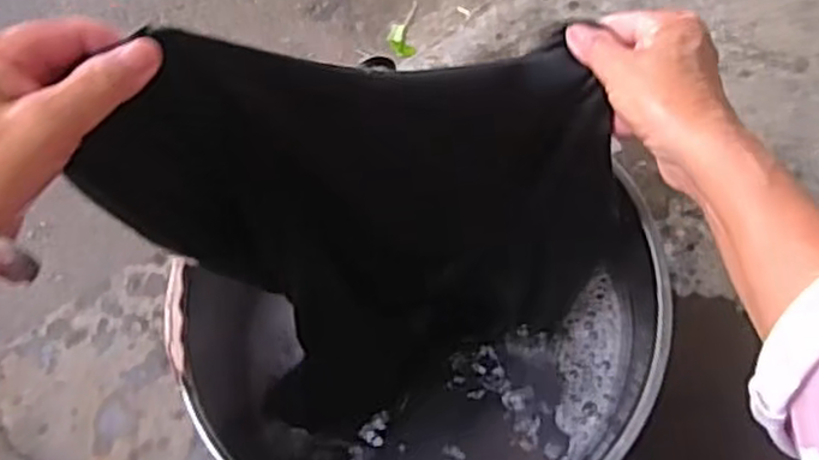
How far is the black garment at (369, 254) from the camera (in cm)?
51.6
